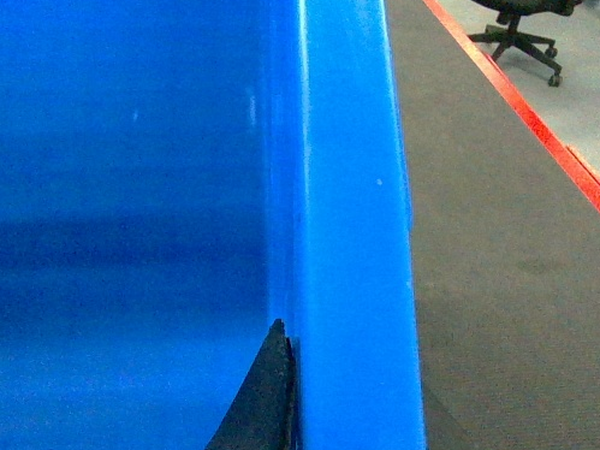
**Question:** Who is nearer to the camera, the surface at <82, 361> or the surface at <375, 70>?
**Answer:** The surface at <375, 70>

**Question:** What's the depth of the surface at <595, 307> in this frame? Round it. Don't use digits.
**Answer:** Forty centimetres

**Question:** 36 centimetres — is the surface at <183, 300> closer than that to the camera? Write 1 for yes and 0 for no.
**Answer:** 1

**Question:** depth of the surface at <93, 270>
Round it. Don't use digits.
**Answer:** Twenty-three centimetres

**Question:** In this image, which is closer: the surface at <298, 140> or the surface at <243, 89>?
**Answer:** The surface at <298, 140>

